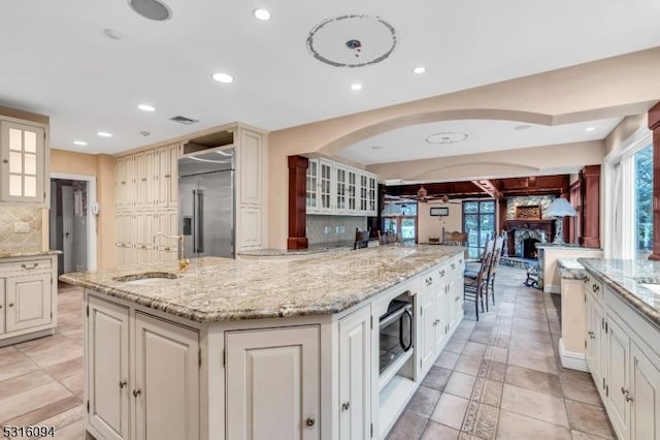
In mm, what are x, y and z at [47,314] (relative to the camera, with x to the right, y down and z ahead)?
(-3061, 1024, 3490)

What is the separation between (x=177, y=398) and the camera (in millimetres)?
1331

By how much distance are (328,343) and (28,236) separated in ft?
14.7

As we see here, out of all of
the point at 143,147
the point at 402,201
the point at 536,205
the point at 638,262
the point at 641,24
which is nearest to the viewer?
the point at 641,24

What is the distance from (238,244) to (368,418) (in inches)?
116

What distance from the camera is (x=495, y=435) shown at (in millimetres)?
1917

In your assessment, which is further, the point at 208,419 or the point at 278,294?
the point at 278,294

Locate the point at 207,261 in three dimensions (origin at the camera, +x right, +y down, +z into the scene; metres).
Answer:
(-1.01, 0.35, 2.66)

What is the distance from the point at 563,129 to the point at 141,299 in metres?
5.14

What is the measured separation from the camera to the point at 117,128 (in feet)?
14.1

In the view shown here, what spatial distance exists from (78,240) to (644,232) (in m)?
9.27

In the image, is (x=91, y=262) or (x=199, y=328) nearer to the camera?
(x=199, y=328)

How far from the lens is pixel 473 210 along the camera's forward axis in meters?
13.1

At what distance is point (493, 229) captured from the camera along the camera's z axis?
12.3 m

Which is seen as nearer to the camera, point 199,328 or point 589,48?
point 199,328

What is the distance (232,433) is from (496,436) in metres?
1.59

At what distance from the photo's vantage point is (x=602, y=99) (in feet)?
8.16

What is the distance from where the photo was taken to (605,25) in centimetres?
205

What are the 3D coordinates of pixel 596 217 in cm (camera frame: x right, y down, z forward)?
(418, -4, 504)

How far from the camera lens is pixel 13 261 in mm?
3248

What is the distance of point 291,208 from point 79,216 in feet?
16.6

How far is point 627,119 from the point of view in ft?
11.9

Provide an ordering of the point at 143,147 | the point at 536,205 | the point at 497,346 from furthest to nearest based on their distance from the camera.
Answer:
the point at 536,205 > the point at 143,147 > the point at 497,346
